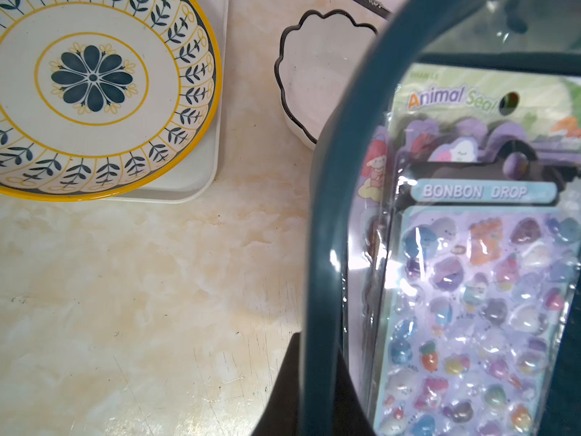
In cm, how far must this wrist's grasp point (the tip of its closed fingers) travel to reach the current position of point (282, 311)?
14.2

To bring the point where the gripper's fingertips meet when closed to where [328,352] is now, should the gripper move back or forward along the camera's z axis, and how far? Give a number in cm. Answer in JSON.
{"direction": "back", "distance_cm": 3.3}

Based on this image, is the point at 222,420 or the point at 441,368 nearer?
the point at 441,368

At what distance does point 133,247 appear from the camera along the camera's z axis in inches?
8.47

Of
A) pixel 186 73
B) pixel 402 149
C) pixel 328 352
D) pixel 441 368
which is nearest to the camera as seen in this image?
pixel 328 352

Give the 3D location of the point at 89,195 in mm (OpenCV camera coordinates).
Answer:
(-140, -15, 182)

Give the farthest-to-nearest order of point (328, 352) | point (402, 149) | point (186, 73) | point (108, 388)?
point (186, 73), point (108, 388), point (402, 149), point (328, 352)

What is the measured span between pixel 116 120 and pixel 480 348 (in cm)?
28.8

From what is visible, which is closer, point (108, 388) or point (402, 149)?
point (402, 149)

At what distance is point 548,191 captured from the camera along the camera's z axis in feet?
0.280

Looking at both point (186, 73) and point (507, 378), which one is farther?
point (186, 73)

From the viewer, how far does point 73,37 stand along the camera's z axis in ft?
0.704

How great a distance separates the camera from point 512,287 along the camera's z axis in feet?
0.330

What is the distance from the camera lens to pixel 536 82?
80 millimetres

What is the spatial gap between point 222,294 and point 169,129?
0.143 meters

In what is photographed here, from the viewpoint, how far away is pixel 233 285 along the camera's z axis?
22.8cm

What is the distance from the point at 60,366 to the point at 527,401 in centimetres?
30.4

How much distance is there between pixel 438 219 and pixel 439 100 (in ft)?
0.130

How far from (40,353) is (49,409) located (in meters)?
0.038

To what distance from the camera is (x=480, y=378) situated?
0.111 metres

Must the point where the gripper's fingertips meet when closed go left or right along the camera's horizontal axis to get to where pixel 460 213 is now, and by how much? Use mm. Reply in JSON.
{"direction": "right", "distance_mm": 56}

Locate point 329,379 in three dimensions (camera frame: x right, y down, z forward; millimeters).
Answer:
(10, 37, 61)

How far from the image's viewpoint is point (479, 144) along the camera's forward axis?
3.18 inches

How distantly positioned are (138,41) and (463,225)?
11.23 inches

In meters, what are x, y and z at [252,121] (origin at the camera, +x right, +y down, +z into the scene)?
(-0.037, -0.092, 0.248)

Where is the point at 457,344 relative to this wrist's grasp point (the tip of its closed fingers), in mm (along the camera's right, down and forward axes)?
(68, 6, 9)

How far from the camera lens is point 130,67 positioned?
22.1 cm
